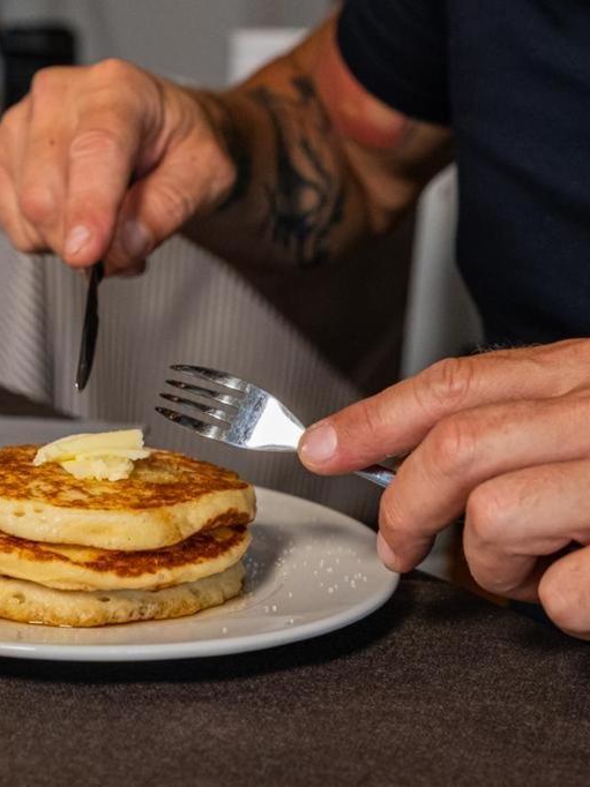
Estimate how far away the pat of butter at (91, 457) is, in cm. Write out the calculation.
Edges: (34, 463), (148, 450)
Actual size ≈ 5.6 cm
Size in the image = √((148 − 34)² + (463 − 450)²) = 115 px
Focal length ≈ 1360 px
Depth = focal length × actual size / size in the image = 1360 × 5.6 / 115 = 66.2 cm
